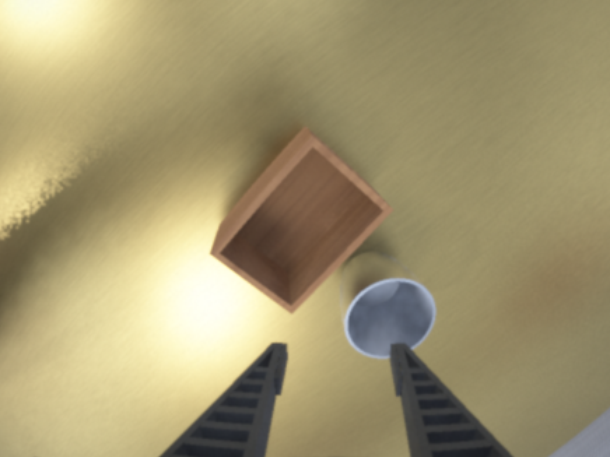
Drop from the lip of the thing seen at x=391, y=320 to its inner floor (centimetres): 4.4
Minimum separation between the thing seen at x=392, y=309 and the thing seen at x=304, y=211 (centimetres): 1.5
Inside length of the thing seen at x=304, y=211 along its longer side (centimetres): 6.3
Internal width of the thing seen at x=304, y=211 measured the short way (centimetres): 4.3
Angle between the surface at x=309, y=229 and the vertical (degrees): 90
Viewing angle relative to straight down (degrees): 20
